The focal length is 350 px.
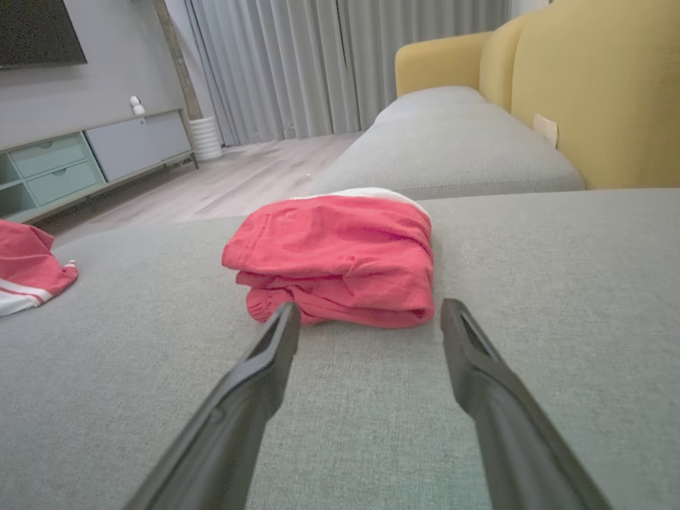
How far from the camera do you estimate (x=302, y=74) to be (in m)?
3.743

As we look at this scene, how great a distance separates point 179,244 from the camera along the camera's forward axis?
1.482ft

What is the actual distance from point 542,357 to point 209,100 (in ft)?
14.480

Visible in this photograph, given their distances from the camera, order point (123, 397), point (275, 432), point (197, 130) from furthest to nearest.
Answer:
point (197, 130) > point (123, 397) > point (275, 432)

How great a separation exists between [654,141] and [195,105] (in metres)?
3.727

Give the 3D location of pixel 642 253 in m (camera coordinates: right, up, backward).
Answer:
(0.251, 0.002, -0.268)

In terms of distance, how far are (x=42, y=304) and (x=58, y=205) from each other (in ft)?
6.940

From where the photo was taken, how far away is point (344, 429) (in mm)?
184

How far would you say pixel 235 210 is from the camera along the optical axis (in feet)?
6.393

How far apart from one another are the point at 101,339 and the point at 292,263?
0.603 feet

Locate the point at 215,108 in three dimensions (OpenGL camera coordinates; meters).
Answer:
(-1.376, 1.630, -4.103)

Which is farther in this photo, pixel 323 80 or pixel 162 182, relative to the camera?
pixel 323 80

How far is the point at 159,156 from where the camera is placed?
2800 mm

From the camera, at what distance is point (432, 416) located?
0.179 metres

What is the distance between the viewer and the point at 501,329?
219 mm

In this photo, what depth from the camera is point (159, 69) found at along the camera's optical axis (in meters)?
3.347

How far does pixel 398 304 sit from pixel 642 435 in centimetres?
14.0

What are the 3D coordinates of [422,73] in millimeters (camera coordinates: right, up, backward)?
(620, 1357, -2667)

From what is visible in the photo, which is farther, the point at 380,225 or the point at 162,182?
the point at 162,182

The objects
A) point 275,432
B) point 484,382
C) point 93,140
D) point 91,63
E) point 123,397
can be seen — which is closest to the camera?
point 484,382

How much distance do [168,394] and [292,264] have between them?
0.389ft

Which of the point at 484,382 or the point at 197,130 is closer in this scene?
the point at 484,382

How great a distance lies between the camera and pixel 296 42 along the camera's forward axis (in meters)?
3.633
